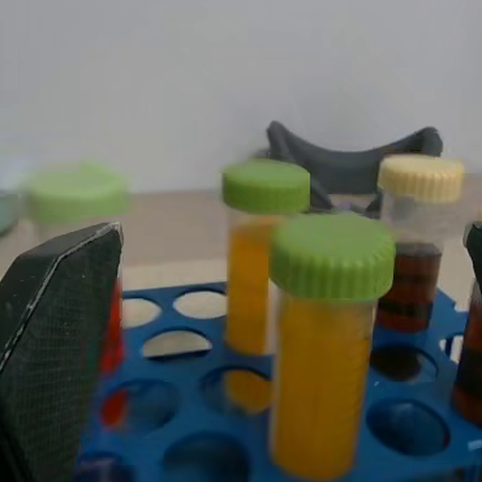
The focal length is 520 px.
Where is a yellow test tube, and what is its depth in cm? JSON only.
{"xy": [332, 259], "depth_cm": 13.0}
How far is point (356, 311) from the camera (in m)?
0.14
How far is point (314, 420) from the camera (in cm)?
14.4
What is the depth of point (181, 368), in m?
0.19
